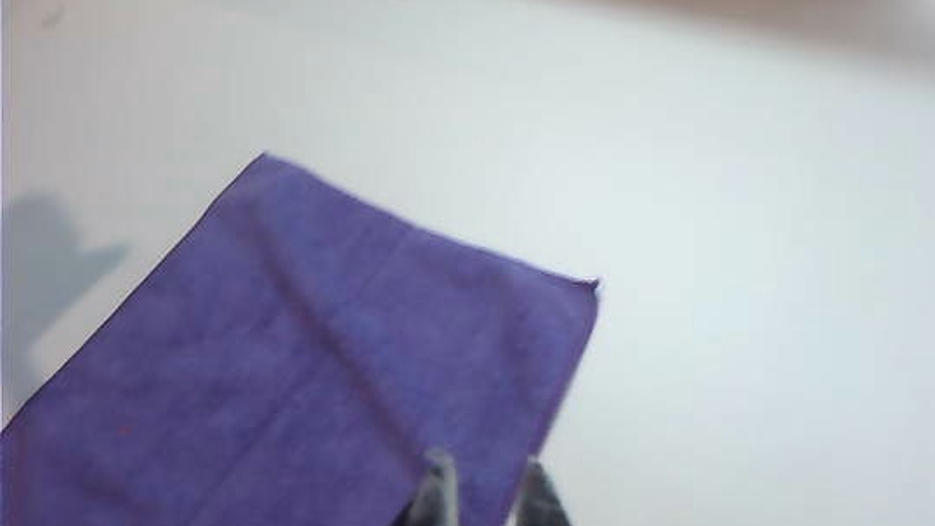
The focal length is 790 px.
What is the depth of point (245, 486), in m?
0.424
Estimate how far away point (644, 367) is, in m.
0.444
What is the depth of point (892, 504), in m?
0.381
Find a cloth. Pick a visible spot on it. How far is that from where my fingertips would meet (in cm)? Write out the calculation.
Where the fingertips would meet: at (491, 468), depth ≈ 9.6 cm
Cloth: at (295, 335), depth ≈ 48.7 cm
Forward = object depth - fingertip depth = 48.7 - 9.6 = 39.1 cm
Right of the fingertips ≈ -15.7 cm
Down from the fingertips ≈ 7.1 cm
Straight-line distance = sqrt(forward^2 + right^2 + down^2) = sqrt(39.1^2 + (-15.7)^2 + 7.1^2) = 42.7 cm
